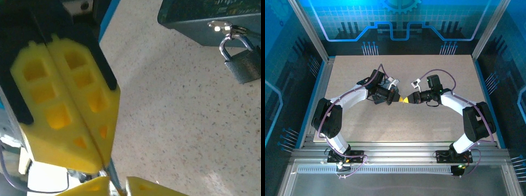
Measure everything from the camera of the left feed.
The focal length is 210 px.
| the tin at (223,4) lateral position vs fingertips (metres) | right: 0.09 |
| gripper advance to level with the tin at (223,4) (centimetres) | 12 |
